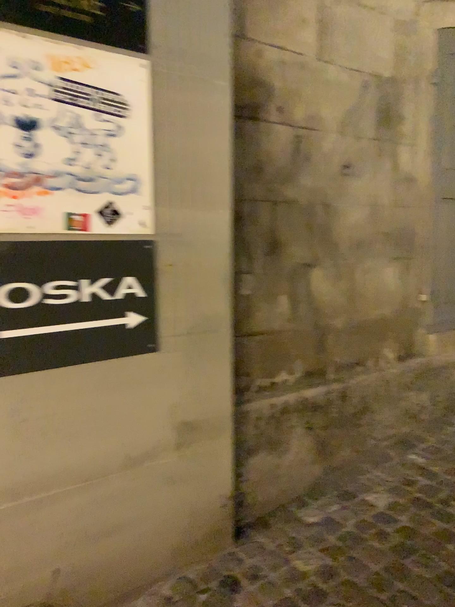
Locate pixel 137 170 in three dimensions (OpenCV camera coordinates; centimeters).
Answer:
(-30, -42, 169)

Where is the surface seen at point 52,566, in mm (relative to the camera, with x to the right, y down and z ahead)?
(-574, 887, 1651)

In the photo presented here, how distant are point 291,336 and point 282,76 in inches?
45.2

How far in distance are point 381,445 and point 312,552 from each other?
35.4 inches

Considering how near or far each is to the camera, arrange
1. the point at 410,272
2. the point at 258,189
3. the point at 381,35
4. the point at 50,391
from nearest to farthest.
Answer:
the point at 50,391 < the point at 258,189 < the point at 381,35 < the point at 410,272

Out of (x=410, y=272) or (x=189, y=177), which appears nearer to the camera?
(x=189, y=177)

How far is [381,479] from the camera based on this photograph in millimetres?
2463

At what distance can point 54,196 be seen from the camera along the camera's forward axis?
1532mm

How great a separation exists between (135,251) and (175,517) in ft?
3.39

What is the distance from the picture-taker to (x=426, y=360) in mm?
2977

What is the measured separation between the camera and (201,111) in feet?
6.01

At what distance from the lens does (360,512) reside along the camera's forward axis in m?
2.23

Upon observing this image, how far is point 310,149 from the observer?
7.53 feet

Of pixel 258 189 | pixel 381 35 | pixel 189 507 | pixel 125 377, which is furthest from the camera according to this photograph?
pixel 381 35

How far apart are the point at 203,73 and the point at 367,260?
128 cm

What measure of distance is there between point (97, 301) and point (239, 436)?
0.94 m

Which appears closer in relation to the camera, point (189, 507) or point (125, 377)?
point (125, 377)

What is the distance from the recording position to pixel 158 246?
5.81ft

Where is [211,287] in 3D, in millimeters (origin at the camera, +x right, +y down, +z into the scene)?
(-60, -38, 1944)

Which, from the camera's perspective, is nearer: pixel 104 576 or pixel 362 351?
pixel 104 576

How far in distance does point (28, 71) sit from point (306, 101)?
1.24m

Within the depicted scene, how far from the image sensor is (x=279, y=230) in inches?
88.1

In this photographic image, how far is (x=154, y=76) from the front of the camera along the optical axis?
1695 millimetres
